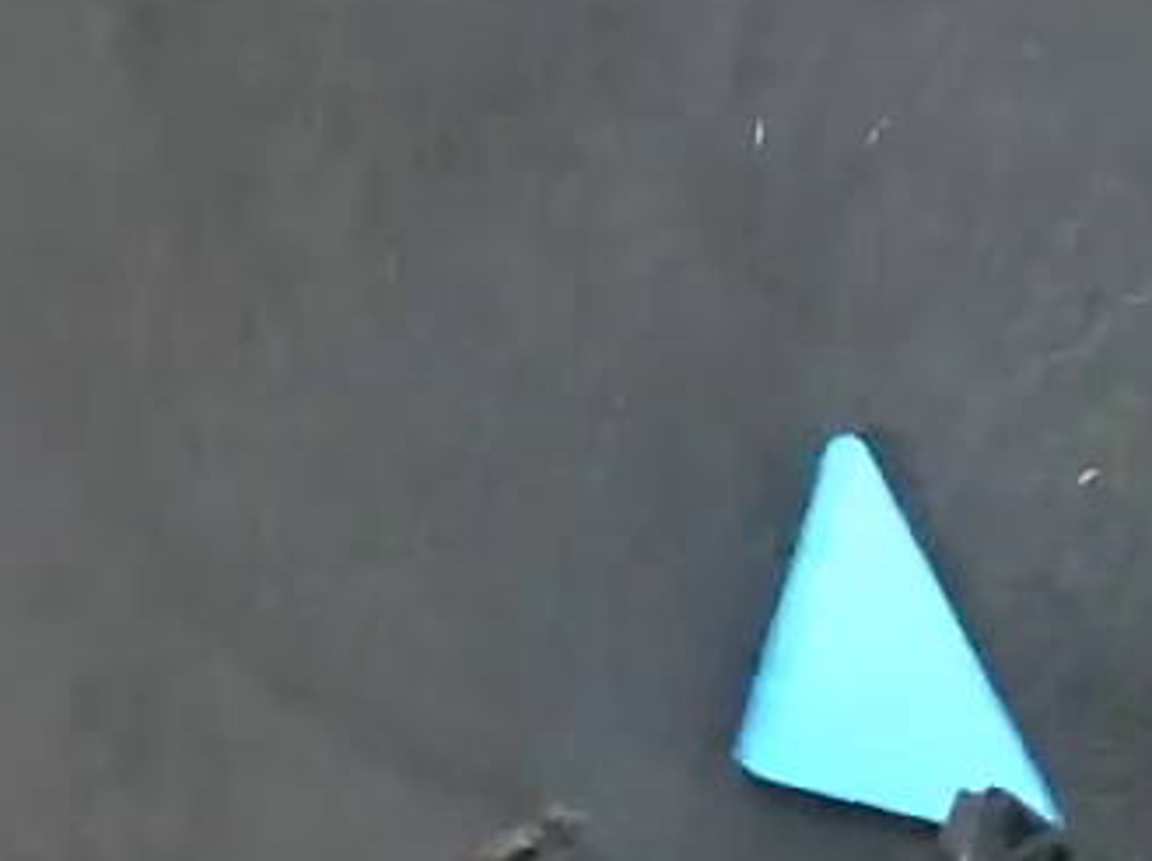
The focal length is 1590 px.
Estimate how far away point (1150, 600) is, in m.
0.17
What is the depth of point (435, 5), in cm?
14.6
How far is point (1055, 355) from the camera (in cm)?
16.5
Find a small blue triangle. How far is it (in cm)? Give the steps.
Position in the image: (877, 712)
Edge pixels: (735, 740), (958, 622)
Size in pixels = √((958 - 735)² + (740 - 622)²) = 252 px
True size ≈ 2.5 cm
Distance = focal length × true size / size in pixels = 1590 × 2.5 / 252 = 15.8 cm
